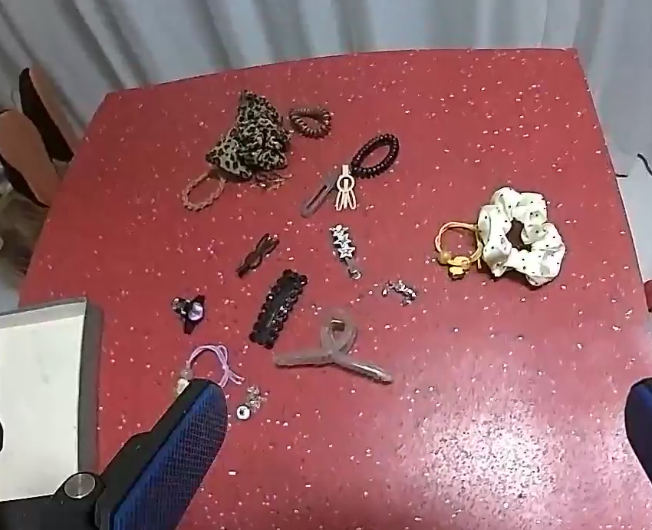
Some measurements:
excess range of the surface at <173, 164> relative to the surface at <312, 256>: 4.6 in
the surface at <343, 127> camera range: 22.2 in
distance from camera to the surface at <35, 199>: 34.7 in
